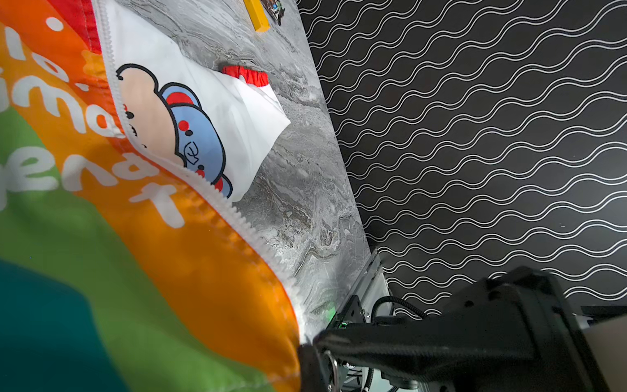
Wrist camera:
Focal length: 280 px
Question: I'd like the distance from the camera to pixel 280,346. Round it.
Answer: 0.09 metres

Question: Checking: how far is pixel 202,26 from my camera right now? Round it.
Answer: 0.37 metres

Question: Camera distance of pixel 472,125? Round it.
Answer: 0.58 metres

